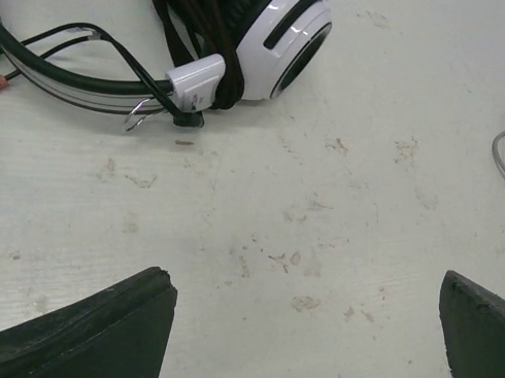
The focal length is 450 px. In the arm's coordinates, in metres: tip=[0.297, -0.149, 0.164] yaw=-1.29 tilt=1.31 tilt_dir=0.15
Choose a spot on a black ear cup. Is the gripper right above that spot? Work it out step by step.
Black ear cup: pixel (248, 2)
Spot straight below the gripper: (204, 337)
Error right in the picture ≈ -0.014 m (as if seen from straight overhead; perspective puts the point's pixel right of the landing spot)
Error up in the picture ≈ 0.179 m
Picture right, in the arm's axes = (cos(yaw), sin(yaw)) = (cos(-1.29), sin(-1.29)) = (0.277, -0.961)
Picture up, in the arm's axes = (-sin(yaw), cos(yaw)) = (0.961, 0.277)
Move = error right · picture right + error up · picture up = -0.014 · (0.277, -0.961) + 0.179 · (0.961, 0.277) = (0.168, 0.063) m
Goal = tip + move = (0.297, -0.149) + (0.168, 0.063) = (0.465, -0.086) m
Distance to move = √(0.168² + 0.063²) = 0.179 m
Lined up (within 0.02 m)? 0.179 ≥ 0.02, so no
